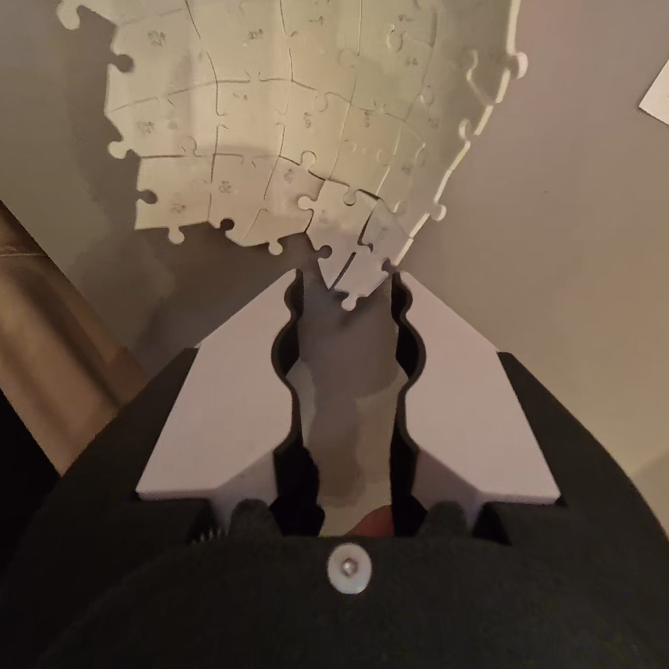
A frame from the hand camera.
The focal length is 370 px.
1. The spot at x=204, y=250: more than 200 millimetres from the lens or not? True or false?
False.
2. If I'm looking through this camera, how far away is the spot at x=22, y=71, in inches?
Roughly 6.7 inches.
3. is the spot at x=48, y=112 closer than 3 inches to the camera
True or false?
False.
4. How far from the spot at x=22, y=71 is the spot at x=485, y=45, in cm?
Roughly 20.3 centimetres.
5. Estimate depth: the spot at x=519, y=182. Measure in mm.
Roughly 143 millimetres.
